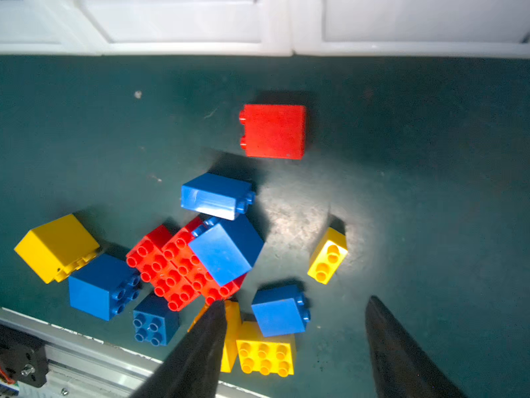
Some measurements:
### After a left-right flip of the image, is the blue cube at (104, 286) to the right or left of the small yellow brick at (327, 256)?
right

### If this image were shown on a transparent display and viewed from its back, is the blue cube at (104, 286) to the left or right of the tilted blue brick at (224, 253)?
right

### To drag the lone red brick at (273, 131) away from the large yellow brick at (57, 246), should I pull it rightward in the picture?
yes

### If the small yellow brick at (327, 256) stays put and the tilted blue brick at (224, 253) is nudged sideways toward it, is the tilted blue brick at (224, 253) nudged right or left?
right

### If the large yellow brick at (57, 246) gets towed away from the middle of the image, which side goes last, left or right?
right

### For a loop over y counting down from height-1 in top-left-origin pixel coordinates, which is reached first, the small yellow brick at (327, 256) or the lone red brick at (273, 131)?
the small yellow brick

